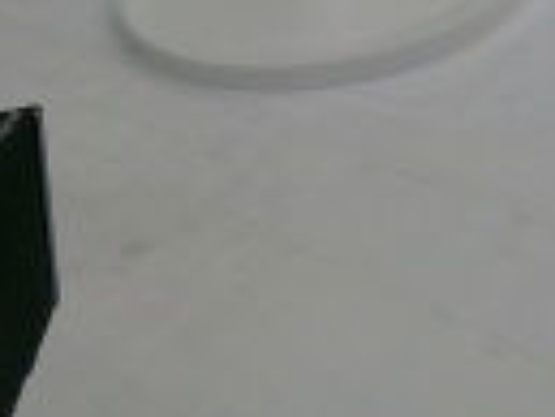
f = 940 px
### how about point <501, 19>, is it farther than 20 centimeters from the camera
Yes.

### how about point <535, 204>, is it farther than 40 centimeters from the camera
No.

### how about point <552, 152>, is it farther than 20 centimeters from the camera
Yes.

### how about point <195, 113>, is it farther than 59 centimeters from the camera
No.

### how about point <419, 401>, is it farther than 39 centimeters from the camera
No.

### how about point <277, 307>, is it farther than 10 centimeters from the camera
Yes.

